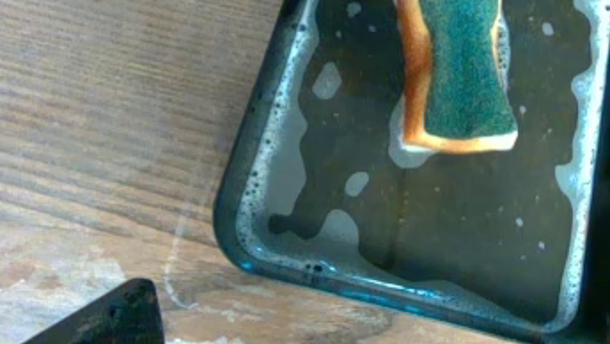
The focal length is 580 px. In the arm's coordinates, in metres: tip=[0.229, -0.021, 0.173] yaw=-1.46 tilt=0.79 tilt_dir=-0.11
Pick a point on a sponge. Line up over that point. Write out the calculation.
Sponge: at (460, 121)
Where the gripper would land: (300, 297)
Offset right in the picture ≈ 0.068 m
Offset up in the picture ≈ 0.080 m
Picture right, in the arm's axes = (cos(yaw), sin(yaw)) = (cos(-1.46), sin(-1.46)) = (0.111, -0.994)
Picture up, in the arm's axes = (-sin(yaw), cos(yaw)) = (0.994, 0.111)
Move = offset right × picture right + offset up × picture up = 0.068 × (0.111, -0.994) + 0.080 × (0.994, 0.111) = (0.087, -0.059) m
Goal = tip + move = (0.229, -0.021) + (0.087, -0.059) = (0.316, -0.080) m
Length of the move = √(0.087² + (-0.059)²) = 0.105 m
Lined up already (within 0.02 m)? 0.105 ≥ 0.02, so no
